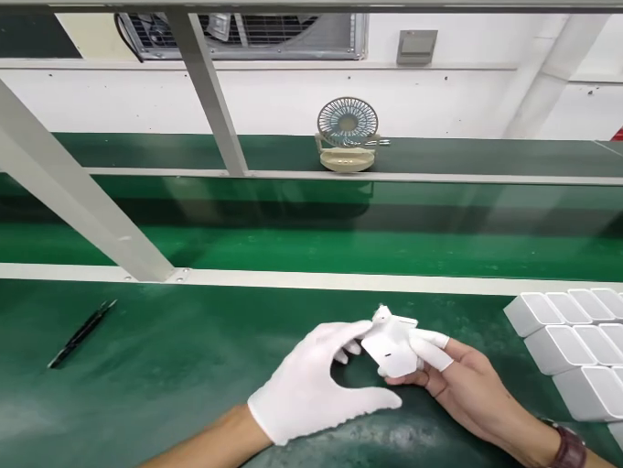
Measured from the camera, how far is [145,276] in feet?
1.566

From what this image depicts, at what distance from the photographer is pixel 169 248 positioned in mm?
567

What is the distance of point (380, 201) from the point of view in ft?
3.007

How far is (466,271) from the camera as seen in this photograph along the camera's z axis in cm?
46.0

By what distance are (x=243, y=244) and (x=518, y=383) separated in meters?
0.494

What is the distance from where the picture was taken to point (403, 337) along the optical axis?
28.5 cm

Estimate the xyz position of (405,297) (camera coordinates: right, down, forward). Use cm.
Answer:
(14.3, 12.7, 41.4)

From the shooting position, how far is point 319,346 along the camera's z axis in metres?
0.275

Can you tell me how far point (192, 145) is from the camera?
1.237 m

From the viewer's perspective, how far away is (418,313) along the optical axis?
0.389 meters

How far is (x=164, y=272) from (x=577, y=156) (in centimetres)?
156.0

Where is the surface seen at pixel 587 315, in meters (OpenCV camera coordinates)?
(0.342, 0.133, 0.314)

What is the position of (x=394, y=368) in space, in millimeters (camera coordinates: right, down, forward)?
(81, 175, 265)

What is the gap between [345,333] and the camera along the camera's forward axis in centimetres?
28.4
